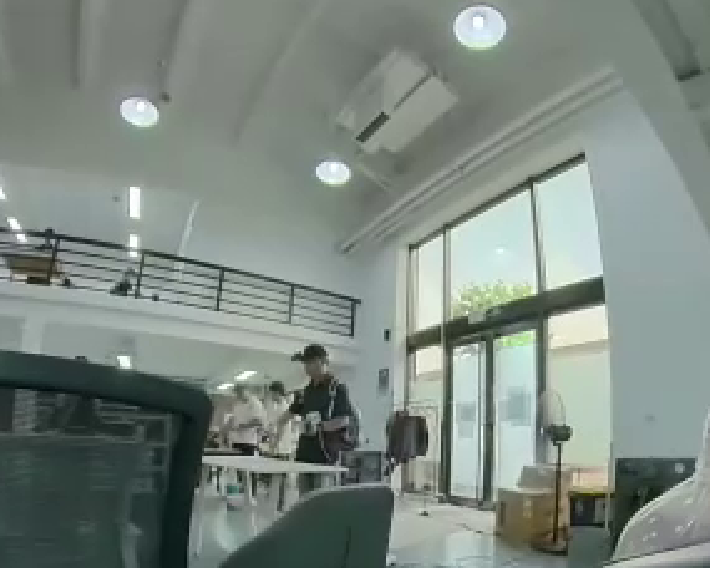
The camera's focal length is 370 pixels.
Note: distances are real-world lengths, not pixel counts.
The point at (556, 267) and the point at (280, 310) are 3.65 metres apart.
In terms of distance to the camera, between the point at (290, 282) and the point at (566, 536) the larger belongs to the point at (290, 282).
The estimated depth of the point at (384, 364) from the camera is 5.30 metres.
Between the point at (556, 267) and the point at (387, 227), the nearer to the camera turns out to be the point at (556, 267).
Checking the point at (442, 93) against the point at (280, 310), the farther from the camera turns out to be the point at (280, 310).
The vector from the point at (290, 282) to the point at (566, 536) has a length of 4.71 metres.
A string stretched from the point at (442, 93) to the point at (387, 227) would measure 2.09 metres.
